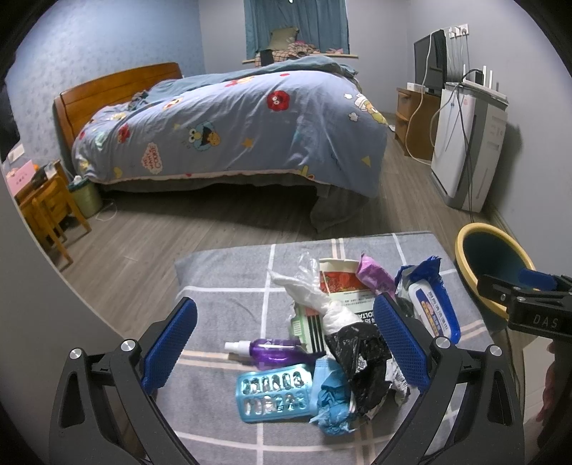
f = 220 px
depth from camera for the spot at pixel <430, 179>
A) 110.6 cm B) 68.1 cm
A) 110.6 cm
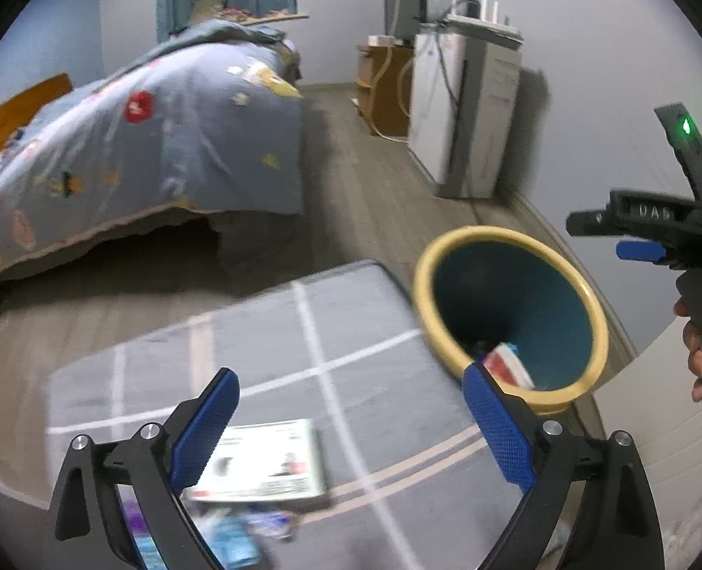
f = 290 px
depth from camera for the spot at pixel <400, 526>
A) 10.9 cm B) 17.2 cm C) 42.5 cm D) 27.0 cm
B) 17.2 cm
